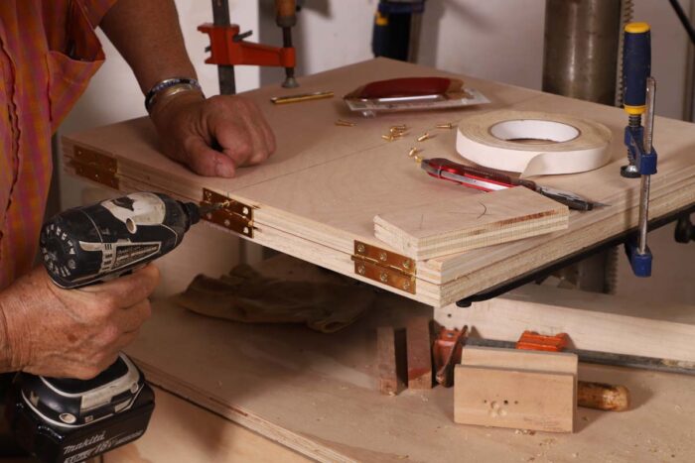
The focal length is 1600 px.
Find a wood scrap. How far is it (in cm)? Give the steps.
Position in the image: (470, 223)
Edges: (374, 235), (567, 209)
Span in the image = √((567 − 374)² + (235 − 209)²) = 195 px
Actual span ≈ 15.9 cm
Distance from the camera = focal length × actual span ÷ span in the image = 1600 × 15.9 ÷ 195 = 130.5 cm
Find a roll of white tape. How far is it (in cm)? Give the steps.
Position in the image: (533, 142)
Edges: (458, 138), (607, 148)
Span in the image = √((607 − 458)² + (148 − 138)²) = 149 px
Actual span ≈ 13.7 cm
Distance from the camera = focal length × actual span ÷ span in the image = 1600 × 13.7 ÷ 149 = 147.1 cm
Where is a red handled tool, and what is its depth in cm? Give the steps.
Position in the image: (496, 181)
Edges: (411, 156), (604, 205)
Span in the image = √((604 − 411)² + (205 − 156)²) = 199 px
Actual span ≈ 17.7 cm
Distance from the camera = focal length × actual span ÷ span in the image = 1600 × 17.7 ÷ 199 = 142.3 cm
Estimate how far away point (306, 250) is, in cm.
136.9
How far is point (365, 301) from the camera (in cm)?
167.6
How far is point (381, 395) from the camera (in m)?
1.479
